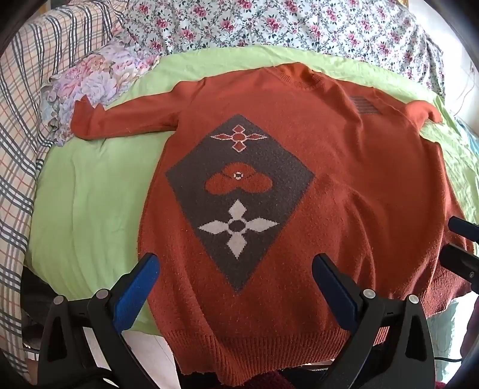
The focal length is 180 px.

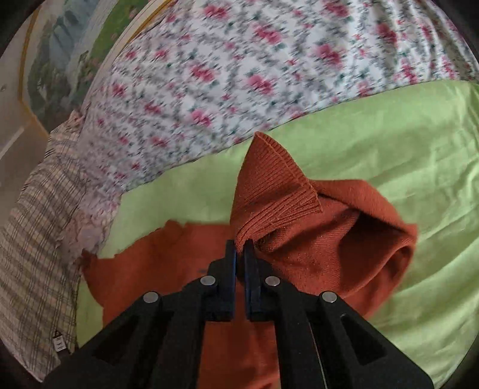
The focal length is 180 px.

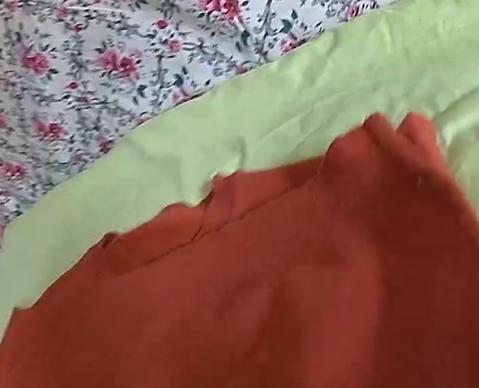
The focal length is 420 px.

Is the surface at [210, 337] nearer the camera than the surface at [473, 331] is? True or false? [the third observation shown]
False.
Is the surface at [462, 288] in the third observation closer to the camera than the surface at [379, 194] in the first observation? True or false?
True.
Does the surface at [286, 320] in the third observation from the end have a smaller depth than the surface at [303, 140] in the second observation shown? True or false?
True.
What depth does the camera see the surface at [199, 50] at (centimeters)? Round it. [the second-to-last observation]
28 cm.
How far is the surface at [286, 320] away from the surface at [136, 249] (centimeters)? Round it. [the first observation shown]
16 cm.
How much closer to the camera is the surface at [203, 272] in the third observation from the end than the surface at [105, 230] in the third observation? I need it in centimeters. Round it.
30 cm.
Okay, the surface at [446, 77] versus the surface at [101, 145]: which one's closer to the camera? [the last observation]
The surface at [446, 77].
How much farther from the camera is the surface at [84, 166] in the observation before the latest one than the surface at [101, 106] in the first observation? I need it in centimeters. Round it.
26 cm.
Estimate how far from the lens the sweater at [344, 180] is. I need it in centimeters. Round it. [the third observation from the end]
20 cm.
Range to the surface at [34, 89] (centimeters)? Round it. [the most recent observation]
51 cm.
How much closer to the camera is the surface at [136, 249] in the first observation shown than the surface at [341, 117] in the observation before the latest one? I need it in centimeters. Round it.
9 cm.
